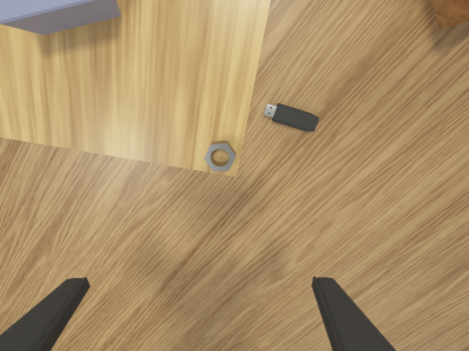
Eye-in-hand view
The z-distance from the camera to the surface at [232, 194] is 7 in.
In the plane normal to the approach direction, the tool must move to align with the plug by 2 in right and 1 in up.
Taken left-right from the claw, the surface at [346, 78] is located 3 in right.
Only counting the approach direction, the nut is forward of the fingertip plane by 4 in.
